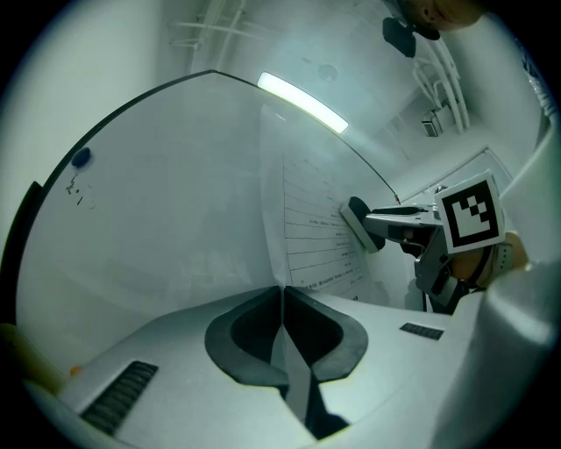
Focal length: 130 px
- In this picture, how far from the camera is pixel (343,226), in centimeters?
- Roughly 22 cm.
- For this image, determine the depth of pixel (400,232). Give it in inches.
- About 6 in.
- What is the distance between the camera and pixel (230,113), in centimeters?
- 20 cm.
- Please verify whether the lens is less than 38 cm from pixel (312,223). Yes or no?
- yes
